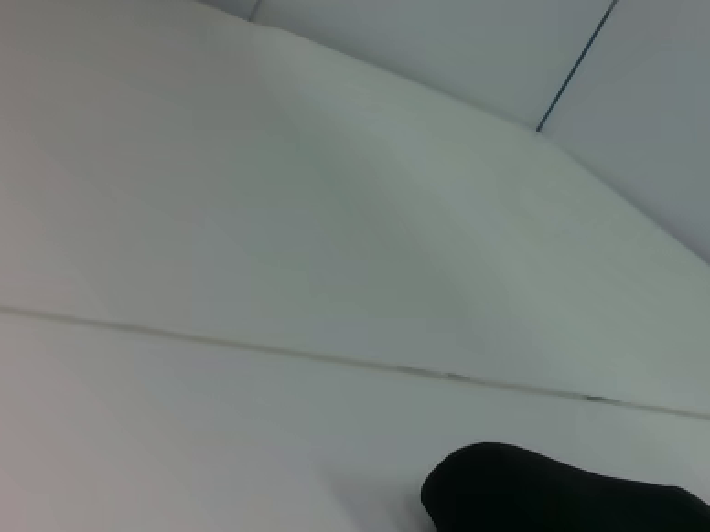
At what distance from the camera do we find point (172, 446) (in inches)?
14.38

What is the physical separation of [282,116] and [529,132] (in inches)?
19.46

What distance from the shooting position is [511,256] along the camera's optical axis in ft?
2.47

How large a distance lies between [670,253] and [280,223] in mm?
542

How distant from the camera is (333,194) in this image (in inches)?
26.85

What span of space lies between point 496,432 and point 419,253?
18.9 centimetres

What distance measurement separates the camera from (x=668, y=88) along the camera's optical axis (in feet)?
3.67

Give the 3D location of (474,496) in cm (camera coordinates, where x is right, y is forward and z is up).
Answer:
(4.1, 38.5, -8.0)

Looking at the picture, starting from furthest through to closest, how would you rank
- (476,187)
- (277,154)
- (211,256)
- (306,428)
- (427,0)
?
(427,0) > (476,187) > (277,154) > (211,256) > (306,428)

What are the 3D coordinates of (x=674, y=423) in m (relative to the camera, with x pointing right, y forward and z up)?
(0.180, 0.623, -0.089)

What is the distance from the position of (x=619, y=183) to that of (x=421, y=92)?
0.760ft

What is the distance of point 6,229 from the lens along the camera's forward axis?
1.443 ft

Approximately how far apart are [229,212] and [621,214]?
1.926ft

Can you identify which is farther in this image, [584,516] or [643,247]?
[643,247]

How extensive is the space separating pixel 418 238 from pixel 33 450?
15.25 inches

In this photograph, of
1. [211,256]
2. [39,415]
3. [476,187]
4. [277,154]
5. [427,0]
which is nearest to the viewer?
[39,415]

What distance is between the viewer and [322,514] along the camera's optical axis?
373 mm

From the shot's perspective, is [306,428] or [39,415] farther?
[306,428]

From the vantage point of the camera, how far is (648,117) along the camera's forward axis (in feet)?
3.71

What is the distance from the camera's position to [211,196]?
0.58 meters

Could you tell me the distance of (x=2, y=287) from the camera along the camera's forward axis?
400 mm

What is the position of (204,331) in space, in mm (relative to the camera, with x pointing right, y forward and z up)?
(-59, 443, -26)
